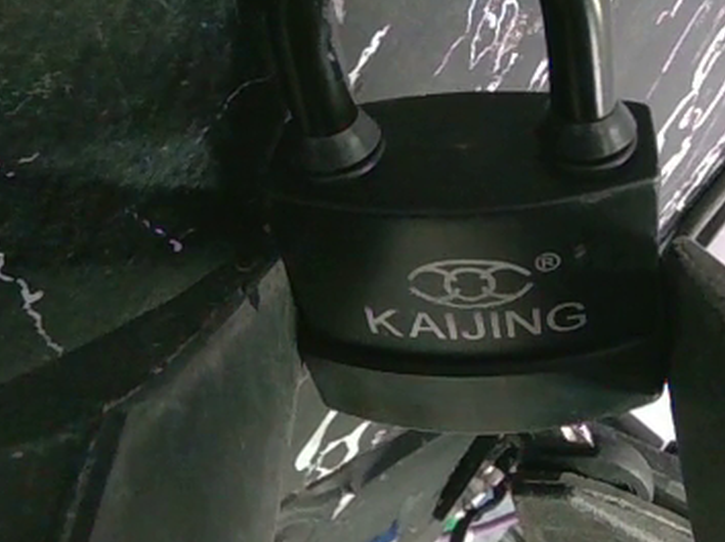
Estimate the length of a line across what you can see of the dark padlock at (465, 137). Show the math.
Physical size ≈ 5.0 cm
Edge pixels: (279, 147), (652, 128)
Size in pixels = √((652 − 279)² + (147 − 128)²) = 373 px
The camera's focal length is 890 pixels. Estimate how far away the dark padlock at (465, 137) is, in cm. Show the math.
Distance = focal length × physical size / size in pixels = 890 × 5.0 / 373 = 11.9 cm
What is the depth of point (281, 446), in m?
0.131
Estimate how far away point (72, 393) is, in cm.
8.0
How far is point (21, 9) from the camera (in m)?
0.082
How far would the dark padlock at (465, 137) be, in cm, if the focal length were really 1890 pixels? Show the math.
Distance = focal length × physical size / size in pixels = 1890 × 5.0 / 373 = 25.3 cm
